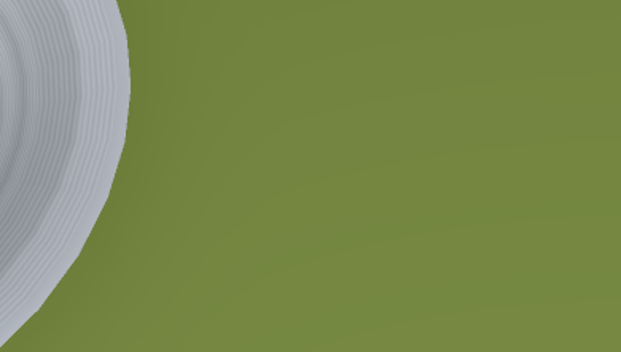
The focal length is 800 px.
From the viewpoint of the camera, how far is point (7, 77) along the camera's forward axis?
18.6cm

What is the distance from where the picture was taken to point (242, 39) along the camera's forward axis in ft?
0.657

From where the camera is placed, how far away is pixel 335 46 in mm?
201

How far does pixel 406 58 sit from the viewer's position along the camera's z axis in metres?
0.201

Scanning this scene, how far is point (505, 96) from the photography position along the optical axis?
0.650 ft

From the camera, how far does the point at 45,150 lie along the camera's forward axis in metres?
0.174
